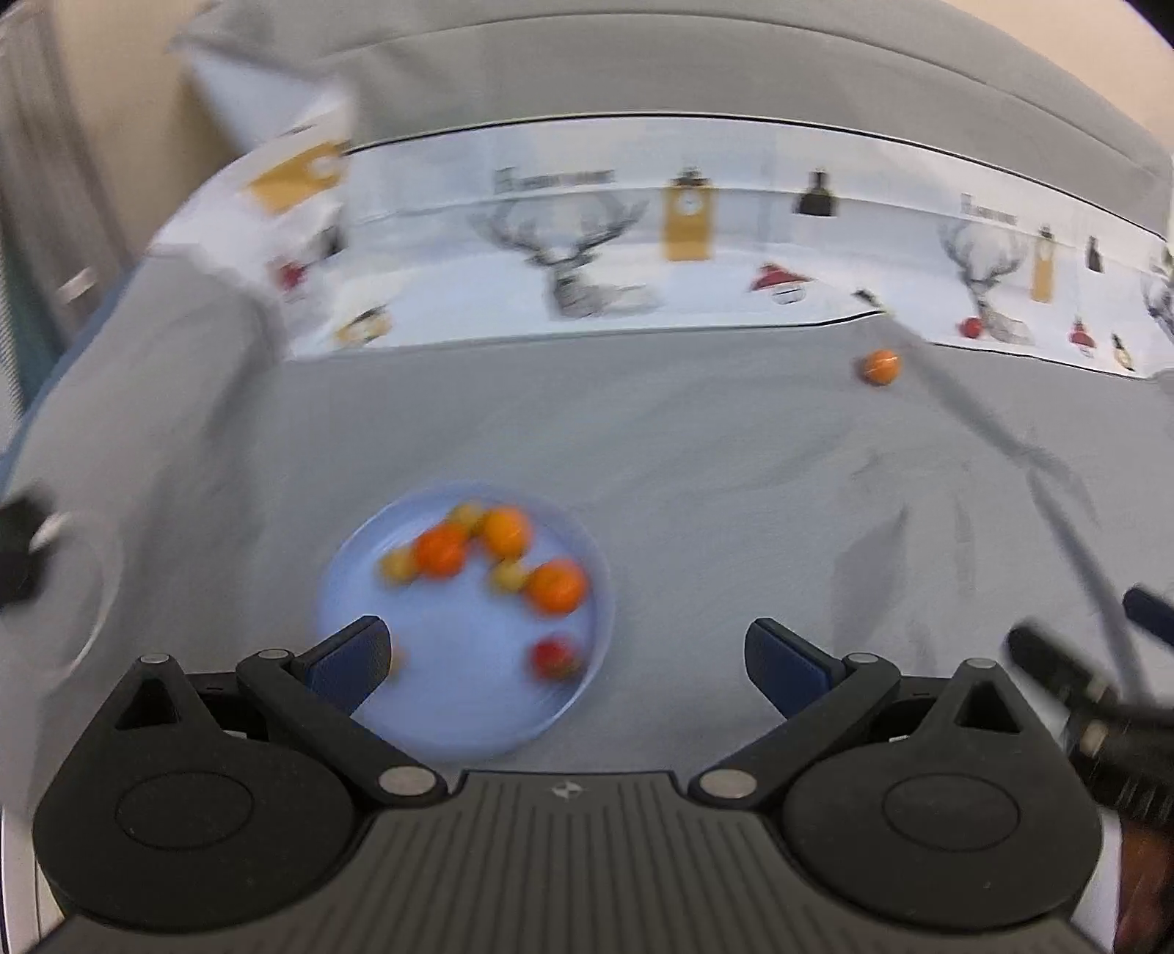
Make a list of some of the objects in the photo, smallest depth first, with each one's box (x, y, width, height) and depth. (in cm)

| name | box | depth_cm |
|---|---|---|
| red apple | [530, 633, 52, 47] | 32.3 |
| light blue plate | [318, 482, 296, 280] | 33.0 |
| small yellow fruit | [489, 560, 42, 33] | 36.2 |
| small yellow fruit | [379, 547, 40, 38] | 36.4 |
| small yellow fruit | [446, 500, 40, 36] | 38.2 |

